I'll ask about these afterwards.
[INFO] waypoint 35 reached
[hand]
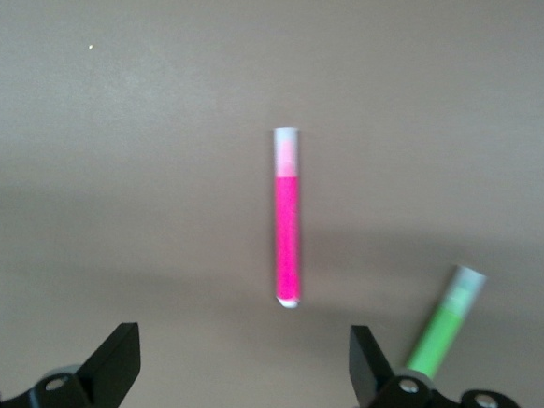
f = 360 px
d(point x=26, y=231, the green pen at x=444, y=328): 0.334 metres
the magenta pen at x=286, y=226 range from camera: 0.265 metres
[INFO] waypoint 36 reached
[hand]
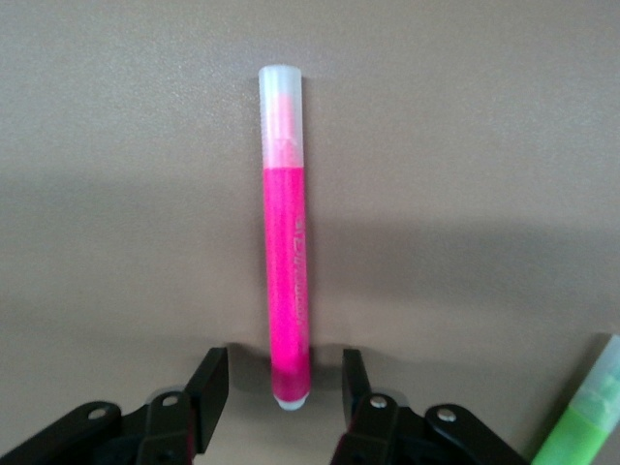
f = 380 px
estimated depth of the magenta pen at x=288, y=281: 0.141 metres
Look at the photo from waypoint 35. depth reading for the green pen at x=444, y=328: 0.266 metres
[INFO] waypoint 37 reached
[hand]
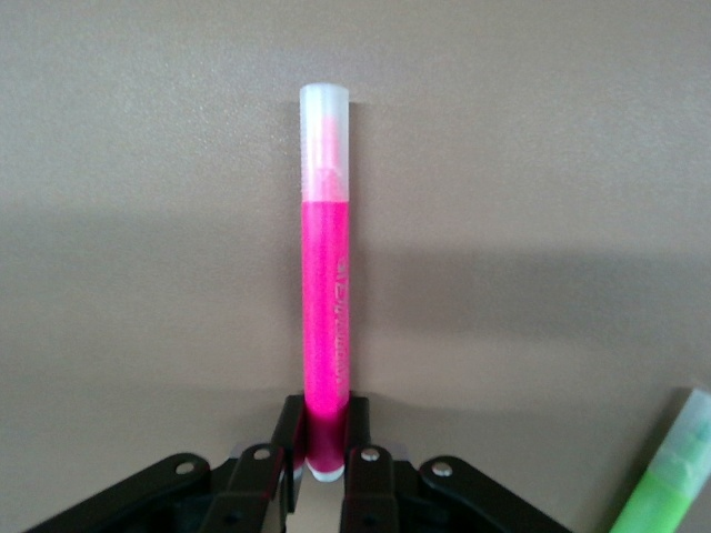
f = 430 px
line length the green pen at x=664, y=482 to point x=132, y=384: 0.201 metres
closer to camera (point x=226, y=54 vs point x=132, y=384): Point x=226, y=54
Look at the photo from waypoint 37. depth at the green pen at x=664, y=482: 0.153 metres
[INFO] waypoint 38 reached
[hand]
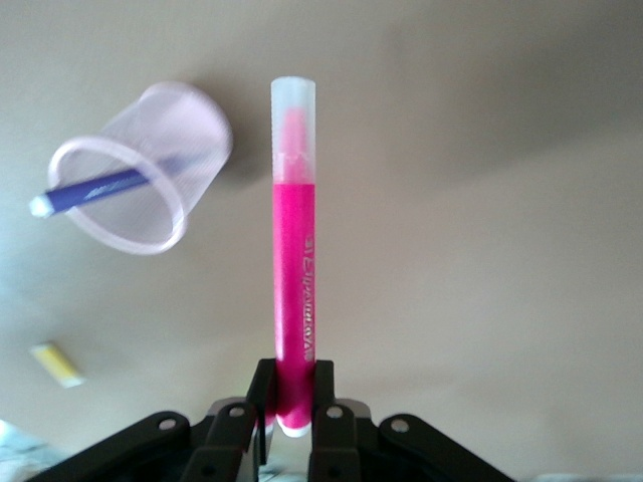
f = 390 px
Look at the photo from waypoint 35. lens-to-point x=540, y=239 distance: 0.262 metres
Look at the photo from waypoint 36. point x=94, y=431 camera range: 0.101 metres
